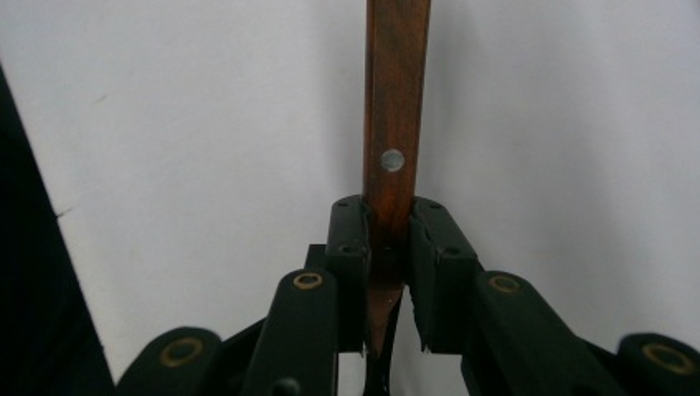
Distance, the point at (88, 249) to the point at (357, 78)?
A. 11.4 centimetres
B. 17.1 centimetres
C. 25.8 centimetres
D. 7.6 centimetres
A.
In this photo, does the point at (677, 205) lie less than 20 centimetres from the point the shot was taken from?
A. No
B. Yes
B.
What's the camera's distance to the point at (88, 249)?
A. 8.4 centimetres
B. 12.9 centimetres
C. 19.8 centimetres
B.
